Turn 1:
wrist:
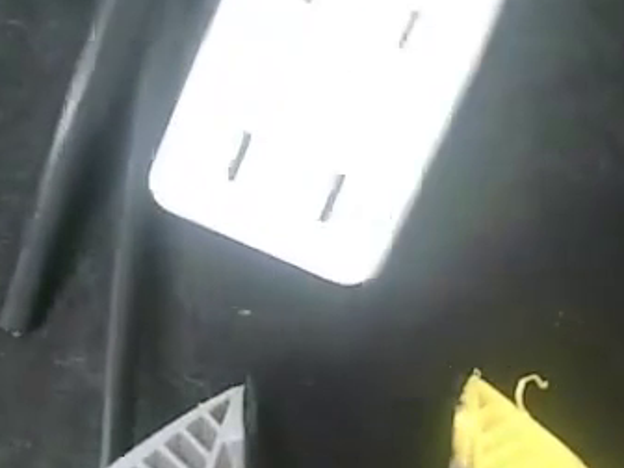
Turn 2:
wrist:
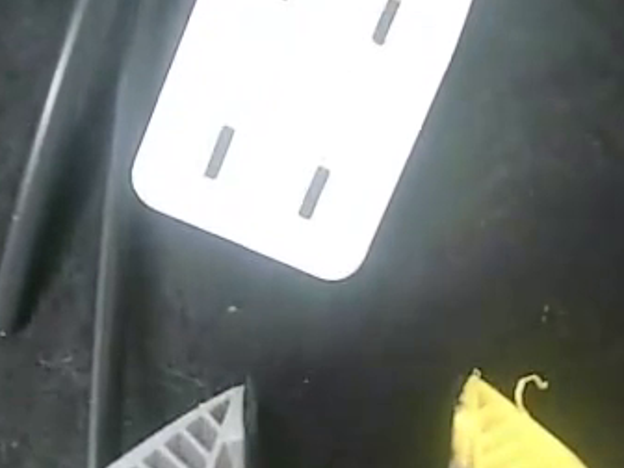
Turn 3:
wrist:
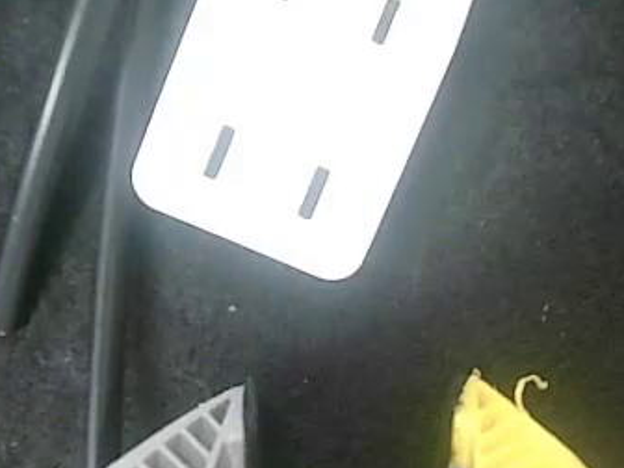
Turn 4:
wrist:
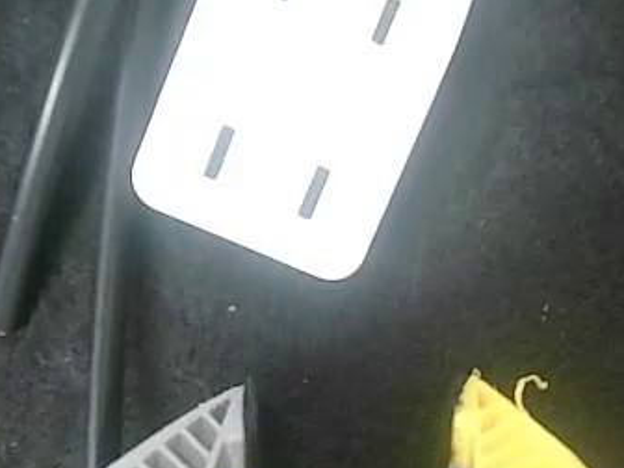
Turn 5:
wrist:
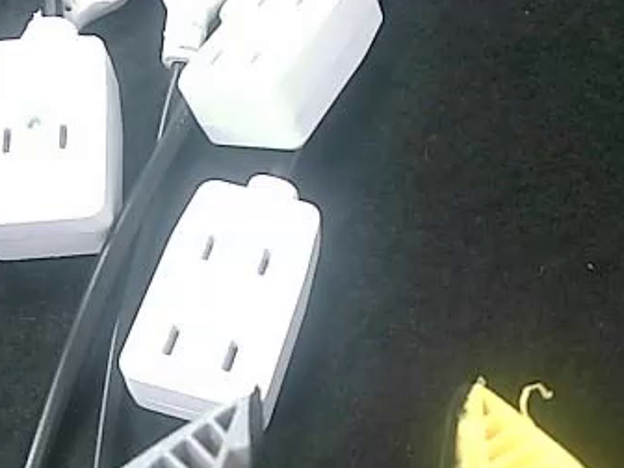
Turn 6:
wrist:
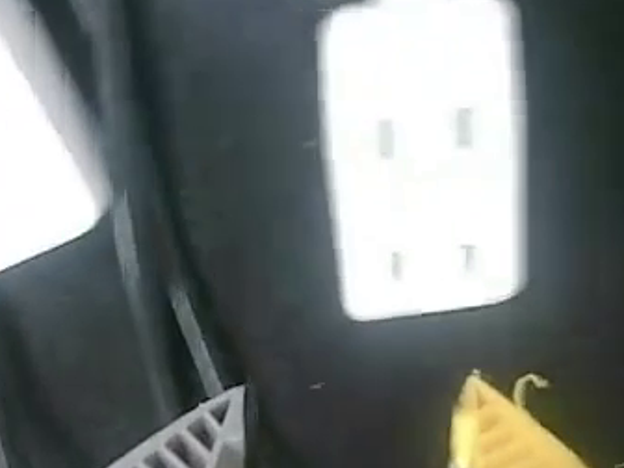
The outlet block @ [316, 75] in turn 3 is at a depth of 9.9cm.
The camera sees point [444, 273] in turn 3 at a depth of 12.5cm.
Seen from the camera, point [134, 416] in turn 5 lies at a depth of 17.4cm.
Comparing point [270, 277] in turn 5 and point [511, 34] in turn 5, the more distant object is point [511, 34] in turn 5.
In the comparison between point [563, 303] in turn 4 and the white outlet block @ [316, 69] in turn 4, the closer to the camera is the white outlet block @ [316, 69] in turn 4.
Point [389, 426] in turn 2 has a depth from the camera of 12.6cm.
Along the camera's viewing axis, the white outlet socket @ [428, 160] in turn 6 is 14.5cm out.
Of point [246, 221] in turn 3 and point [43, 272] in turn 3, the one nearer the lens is point [246, 221] in turn 3.
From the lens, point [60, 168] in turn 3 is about 11.3cm away.
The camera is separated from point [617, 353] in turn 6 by 16.3cm.
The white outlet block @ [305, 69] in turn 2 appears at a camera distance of 9.9cm.
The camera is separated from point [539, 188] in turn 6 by 15.2cm.
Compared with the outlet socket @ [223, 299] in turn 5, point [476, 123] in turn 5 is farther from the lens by 5.4cm.
